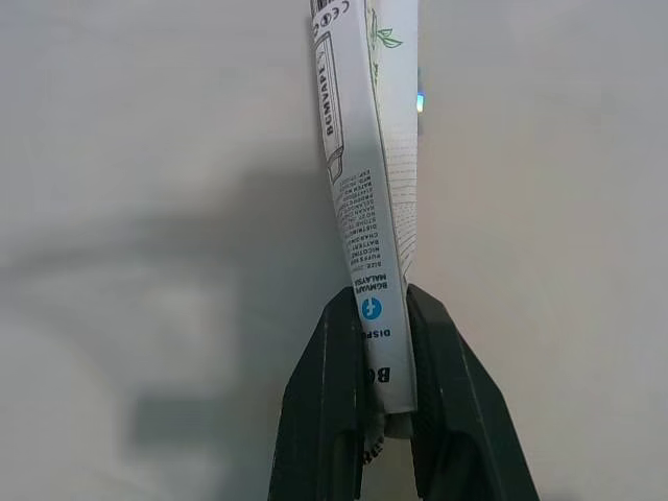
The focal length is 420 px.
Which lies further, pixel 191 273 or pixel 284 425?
pixel 191 273

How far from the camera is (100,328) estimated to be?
9.9 cm

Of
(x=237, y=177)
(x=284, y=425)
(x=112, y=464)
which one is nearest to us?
(x=284, y=425)

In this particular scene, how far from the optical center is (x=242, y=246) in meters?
0.10

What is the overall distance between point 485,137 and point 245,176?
63 mm

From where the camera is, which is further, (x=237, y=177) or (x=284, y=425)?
(x=237, y=177)

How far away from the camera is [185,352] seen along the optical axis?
9.7 cm

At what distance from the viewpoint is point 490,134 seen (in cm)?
10.8

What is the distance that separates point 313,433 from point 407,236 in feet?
0.16

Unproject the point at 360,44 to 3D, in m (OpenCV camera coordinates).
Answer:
(0.006, -0.048, 0.098)

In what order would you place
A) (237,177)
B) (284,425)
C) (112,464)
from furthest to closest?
(237,177)
(112,464)
(284,425)

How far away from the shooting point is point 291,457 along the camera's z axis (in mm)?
61

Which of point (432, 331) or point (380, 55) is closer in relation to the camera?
point (432, 331)

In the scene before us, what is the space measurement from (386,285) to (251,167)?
5.1cm

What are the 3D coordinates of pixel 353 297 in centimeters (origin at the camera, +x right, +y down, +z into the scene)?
(0.4, 1.1, 9.3)

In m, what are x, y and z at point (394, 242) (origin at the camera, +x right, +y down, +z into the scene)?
(0.012, -0.001, 0.086)

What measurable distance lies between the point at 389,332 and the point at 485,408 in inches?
0.90

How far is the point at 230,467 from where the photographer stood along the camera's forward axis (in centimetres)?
8.8

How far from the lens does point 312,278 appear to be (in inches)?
3.74

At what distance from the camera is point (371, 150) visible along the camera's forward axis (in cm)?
9.2

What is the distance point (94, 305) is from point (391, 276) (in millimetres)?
72

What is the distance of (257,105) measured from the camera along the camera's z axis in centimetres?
11.6

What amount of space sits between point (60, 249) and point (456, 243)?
9.8 cm
